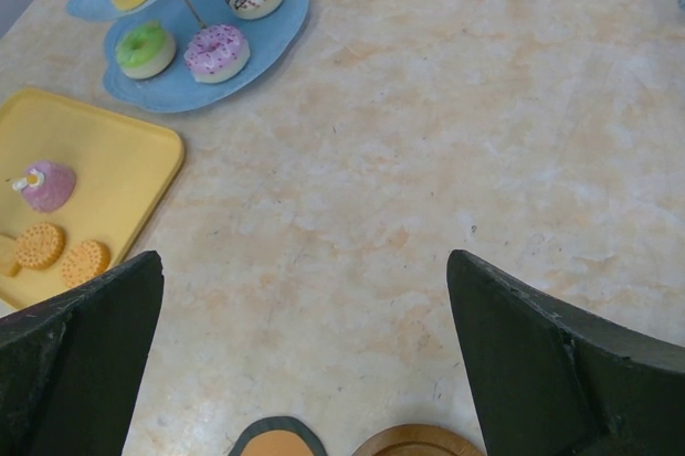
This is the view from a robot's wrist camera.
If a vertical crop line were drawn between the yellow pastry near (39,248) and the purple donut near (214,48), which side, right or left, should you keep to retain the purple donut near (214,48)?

Right

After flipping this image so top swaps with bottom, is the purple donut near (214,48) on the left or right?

Left

